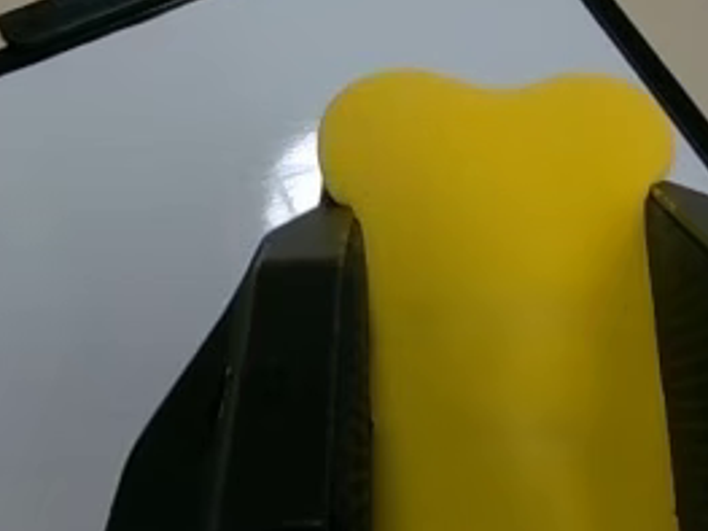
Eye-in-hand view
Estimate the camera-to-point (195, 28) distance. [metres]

0.158

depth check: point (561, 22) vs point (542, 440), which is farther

point (561, 22)

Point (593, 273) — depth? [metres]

0.097

